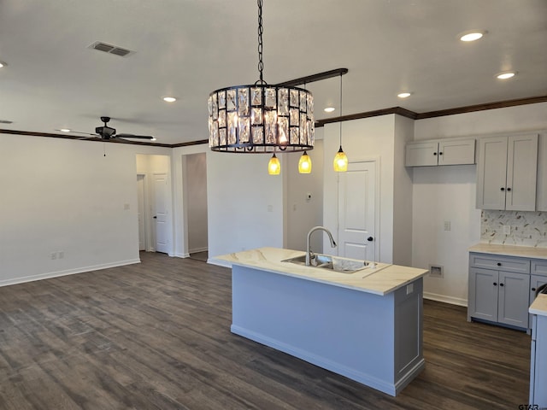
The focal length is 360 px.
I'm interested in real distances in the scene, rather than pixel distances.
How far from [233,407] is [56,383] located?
156 cm

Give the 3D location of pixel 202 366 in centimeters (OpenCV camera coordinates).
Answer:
(-64, 146, 322)

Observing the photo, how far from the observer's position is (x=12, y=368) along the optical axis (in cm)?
323

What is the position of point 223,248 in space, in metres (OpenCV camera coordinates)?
(-1.01, 0.89, 7.25)

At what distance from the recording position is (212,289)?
5.61 metres

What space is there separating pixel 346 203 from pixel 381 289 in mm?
2726

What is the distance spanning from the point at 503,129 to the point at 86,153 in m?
6.93

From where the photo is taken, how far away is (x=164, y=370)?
317cm

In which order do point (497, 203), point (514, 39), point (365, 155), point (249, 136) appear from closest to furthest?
point (249, 136), point (514, 39), point (497, 203), point (365, 155)

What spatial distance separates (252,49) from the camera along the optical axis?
8.52ft

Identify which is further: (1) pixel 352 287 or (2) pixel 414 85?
(2) pixel 414 85

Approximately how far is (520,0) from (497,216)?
316 cm

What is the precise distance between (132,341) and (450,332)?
344cm

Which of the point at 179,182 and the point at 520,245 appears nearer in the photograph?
the point at 520,245

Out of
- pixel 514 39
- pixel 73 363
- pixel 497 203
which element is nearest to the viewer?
pixel 514 39

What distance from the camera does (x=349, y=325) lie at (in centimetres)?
303

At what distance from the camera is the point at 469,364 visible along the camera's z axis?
323cm

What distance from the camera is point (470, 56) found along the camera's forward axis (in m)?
2.79

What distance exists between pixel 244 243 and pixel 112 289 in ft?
7.86

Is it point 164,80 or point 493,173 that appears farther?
point 493,173

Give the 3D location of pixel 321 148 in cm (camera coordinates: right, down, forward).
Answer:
(94, -110, 693)

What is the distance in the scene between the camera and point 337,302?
3.10 m

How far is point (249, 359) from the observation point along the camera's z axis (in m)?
3.36
